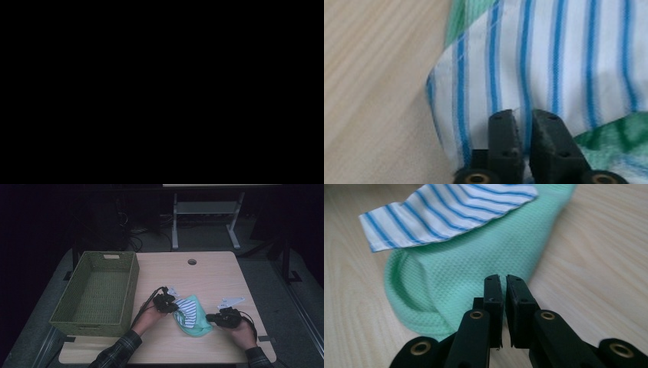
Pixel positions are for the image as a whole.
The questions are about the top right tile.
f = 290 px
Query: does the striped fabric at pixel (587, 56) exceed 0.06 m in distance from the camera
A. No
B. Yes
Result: B. Yes
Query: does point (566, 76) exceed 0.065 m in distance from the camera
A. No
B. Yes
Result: B. Yes
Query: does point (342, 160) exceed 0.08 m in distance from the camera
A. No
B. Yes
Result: B. Yes
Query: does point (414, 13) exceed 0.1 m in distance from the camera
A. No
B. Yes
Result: B. Yes
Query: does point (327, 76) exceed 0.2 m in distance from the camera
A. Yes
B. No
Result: B. No
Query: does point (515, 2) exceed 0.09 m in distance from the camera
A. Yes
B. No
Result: A. Yes
